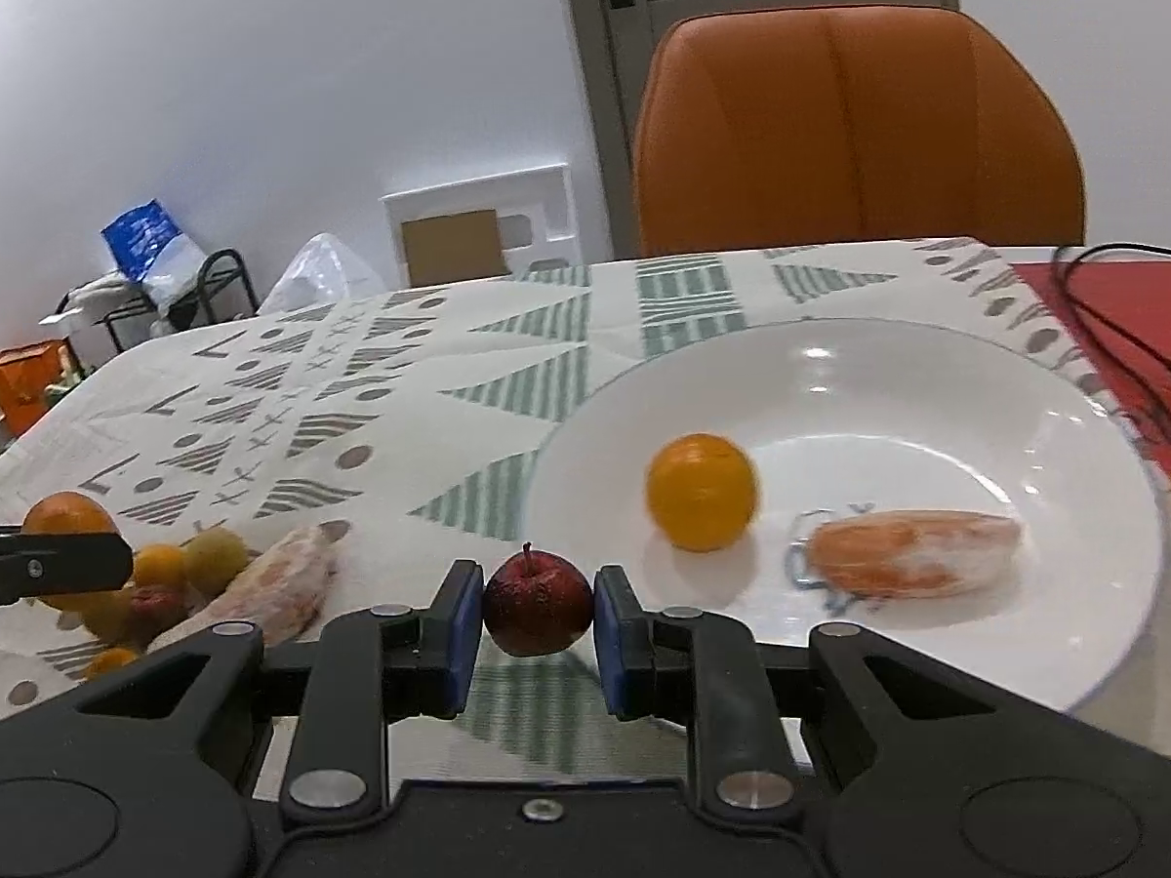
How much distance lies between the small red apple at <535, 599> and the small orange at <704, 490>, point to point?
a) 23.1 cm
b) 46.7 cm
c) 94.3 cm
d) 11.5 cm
d) 11.5 cm
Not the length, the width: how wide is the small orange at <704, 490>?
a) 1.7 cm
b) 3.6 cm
b) 3.6 cm
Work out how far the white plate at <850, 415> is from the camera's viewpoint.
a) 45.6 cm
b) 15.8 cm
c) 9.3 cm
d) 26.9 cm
d) 26.9 cm
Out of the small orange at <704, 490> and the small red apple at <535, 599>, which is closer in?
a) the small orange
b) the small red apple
b) the small red apple
